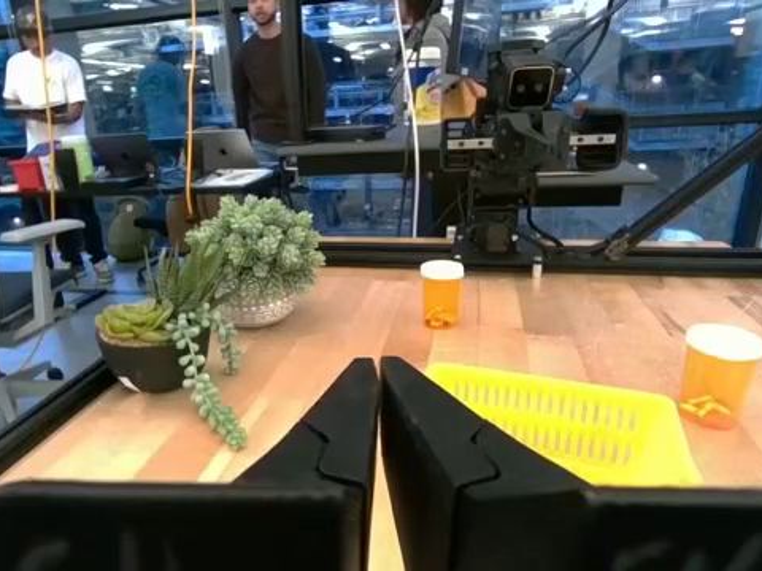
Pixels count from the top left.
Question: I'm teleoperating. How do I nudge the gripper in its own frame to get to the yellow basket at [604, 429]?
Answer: 0.172 metres to the right, 0.147 metres down and 0.191 metres forward from the fingertips.

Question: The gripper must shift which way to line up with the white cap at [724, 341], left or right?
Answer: The white cap at [724, 341]? right.

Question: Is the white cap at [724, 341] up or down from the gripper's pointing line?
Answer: For pointing at the white cap at [724, 341], the required vertical shift in the gripper's own frame is down.

